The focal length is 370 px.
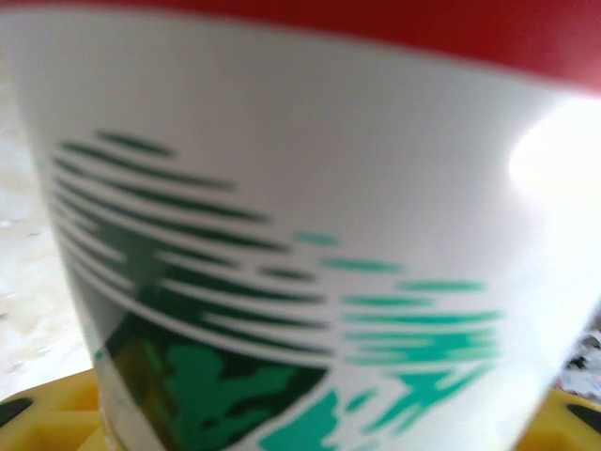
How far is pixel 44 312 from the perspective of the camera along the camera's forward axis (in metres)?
0.23

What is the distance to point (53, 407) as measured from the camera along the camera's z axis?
0.06 metres

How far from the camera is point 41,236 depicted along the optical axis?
23.6 centimetres

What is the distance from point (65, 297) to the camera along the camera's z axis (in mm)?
241

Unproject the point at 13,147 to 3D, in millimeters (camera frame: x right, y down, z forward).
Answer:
(-179, -52, 233)

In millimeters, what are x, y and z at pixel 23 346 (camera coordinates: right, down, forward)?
(-161, 70, 217)

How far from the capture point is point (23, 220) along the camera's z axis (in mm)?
229

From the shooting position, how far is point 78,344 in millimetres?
242

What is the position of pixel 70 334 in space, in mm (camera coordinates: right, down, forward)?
(-146, 69, 239)

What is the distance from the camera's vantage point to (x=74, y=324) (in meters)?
0.24

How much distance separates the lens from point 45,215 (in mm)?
240

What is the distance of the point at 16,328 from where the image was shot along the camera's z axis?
0.22m
